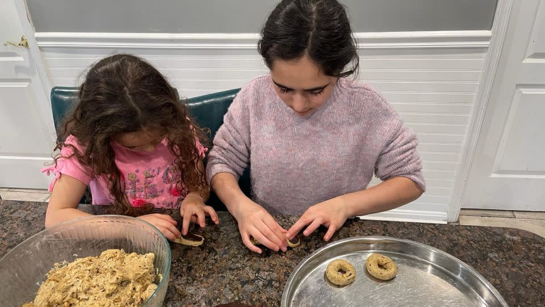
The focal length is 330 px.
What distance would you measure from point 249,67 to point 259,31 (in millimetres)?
199

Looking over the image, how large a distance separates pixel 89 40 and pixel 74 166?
123 cm

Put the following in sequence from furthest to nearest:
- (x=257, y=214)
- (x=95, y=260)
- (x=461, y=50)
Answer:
(x=461, y=50)
(x=257, y=214)
(x=95, y=260)

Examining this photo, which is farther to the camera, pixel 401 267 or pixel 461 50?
pixel 461 50

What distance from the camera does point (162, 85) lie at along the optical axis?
0.87 meters

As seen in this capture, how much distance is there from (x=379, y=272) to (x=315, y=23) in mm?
554

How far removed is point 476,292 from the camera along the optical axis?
25.9 inches

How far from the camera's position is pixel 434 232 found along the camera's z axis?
77 cm

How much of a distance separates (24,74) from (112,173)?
1.66 m

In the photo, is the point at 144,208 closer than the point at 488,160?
Yes

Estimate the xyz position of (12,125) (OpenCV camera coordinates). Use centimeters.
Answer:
(-181, -19, 231)

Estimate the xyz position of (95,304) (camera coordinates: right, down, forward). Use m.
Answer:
(-0.31, 0.26, 0.58)

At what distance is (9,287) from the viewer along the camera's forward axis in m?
0.62

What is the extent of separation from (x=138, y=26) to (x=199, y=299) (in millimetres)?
1620

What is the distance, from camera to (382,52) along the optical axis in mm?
1694

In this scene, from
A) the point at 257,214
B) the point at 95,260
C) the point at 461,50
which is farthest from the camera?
the point at 461,50

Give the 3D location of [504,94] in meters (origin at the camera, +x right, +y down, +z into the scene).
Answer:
(1.27, -0.32, 1.81)

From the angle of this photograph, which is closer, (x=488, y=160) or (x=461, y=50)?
(x=461, y=50)

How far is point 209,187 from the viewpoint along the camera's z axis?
1074 millimetres

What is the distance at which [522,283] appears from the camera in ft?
2.11

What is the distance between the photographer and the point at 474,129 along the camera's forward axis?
6.01 ft

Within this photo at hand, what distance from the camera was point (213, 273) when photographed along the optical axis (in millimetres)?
688

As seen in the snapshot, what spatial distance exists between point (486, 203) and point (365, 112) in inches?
69.7
